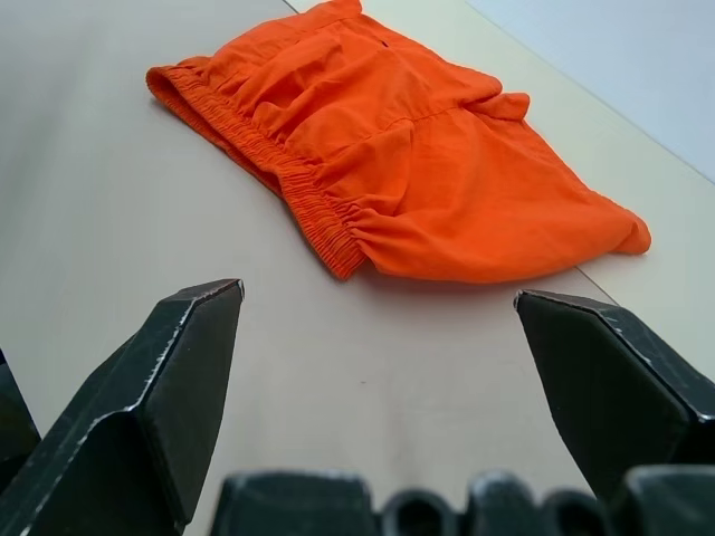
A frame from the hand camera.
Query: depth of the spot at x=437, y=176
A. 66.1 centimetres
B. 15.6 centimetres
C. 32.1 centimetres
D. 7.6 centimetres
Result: C.
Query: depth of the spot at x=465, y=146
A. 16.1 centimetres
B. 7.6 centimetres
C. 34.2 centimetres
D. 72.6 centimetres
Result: C.
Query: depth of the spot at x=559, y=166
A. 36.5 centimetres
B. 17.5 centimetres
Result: A.
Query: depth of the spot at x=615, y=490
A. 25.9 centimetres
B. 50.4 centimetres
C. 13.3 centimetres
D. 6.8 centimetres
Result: D.
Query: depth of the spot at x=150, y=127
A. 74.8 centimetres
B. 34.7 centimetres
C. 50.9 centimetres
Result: B.
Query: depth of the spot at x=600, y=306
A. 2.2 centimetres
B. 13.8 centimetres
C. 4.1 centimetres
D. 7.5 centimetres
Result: D.
